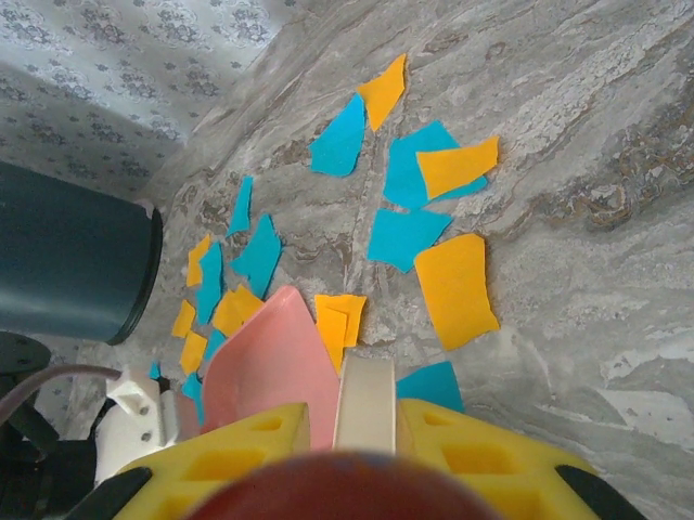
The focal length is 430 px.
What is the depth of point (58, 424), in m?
0.775
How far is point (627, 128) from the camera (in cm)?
21.2
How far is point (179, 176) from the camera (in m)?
0.659
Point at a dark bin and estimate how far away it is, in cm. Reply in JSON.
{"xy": [80, 254], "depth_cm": 56.0}
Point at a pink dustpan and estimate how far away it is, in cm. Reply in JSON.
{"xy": [273, 363], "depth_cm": 36.5}
